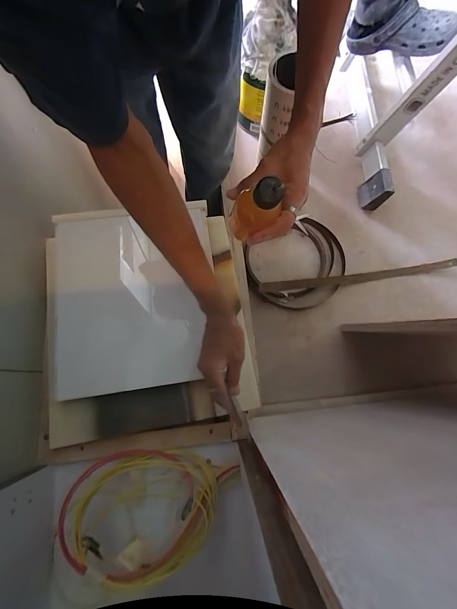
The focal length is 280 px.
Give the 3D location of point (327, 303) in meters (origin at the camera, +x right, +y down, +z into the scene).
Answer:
(0.256, -0.002, 0.736)

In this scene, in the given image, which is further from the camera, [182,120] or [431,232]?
[431,232]

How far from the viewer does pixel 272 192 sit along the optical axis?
28.9 centimetres

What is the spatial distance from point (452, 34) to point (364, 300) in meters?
0.602

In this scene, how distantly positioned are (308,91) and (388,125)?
0.521 m

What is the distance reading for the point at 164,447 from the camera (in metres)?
0.471

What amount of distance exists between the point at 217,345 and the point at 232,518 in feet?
1.031

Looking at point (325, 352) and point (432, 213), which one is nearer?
point (325, 352)

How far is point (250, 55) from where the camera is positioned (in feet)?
2.140

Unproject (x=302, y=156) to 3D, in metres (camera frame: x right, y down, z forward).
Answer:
(0.091, -0.182, 0.350)

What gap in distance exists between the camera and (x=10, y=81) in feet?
1.613

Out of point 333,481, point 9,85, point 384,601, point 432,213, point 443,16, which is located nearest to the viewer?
point 384,601

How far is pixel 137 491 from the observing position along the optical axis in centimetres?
46.3

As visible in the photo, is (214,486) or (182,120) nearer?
(214,486)

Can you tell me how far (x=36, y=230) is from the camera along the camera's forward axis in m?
0.521

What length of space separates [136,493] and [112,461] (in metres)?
0.072

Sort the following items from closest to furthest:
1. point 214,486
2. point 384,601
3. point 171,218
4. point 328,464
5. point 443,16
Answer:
point 384,601 → point 328,464 → point 171,218 → point 214,486 → point 443,16

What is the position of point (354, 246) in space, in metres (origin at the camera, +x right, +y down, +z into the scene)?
(0.343, -0.160, 0.777)

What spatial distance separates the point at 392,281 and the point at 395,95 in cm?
66.4

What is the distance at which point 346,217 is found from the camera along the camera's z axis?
0.819m

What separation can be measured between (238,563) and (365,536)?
1.326 feet

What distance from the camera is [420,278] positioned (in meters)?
0.765

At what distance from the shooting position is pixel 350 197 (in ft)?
2.714
